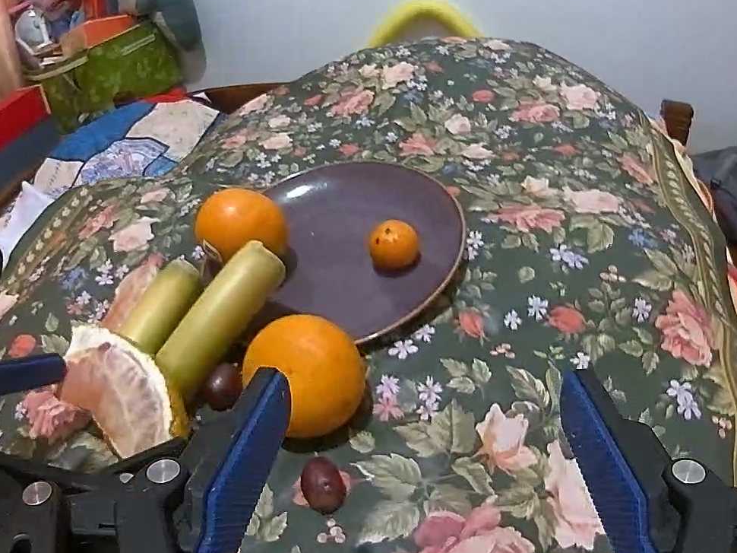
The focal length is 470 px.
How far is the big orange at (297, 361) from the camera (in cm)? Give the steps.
Actual size ≈ 6.1 cm
Edge pixels: (267, 325), (347, 421)
Size in the image = √((347 - 267)² + (421 - 325)²) = 125 px
Distance = focal length · actual size / size in the image = 470 · 6.1 / 125 = 22.9 cm
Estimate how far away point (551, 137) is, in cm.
52.1
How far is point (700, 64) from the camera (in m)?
1.268
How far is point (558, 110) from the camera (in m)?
0.581
